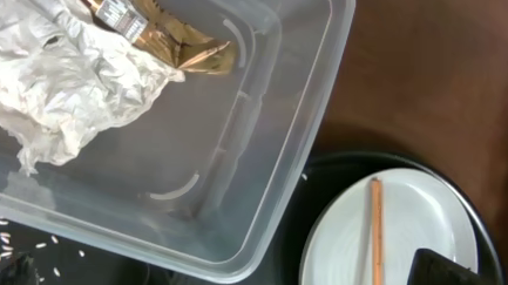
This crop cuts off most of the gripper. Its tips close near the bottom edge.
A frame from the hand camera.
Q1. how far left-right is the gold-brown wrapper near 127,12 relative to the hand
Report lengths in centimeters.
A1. 6.4 centimeters to the left.

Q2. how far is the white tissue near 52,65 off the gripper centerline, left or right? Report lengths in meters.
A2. Roughly 0.105 meters to the left.

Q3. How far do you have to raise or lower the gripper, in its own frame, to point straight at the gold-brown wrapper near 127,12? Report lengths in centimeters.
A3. Shift 3.6 centimeters up.

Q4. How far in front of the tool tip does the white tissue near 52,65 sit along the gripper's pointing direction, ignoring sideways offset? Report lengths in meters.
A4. 0.152 meters.

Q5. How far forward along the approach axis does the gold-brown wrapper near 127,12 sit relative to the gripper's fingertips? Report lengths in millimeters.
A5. 186 millimeters ahead.

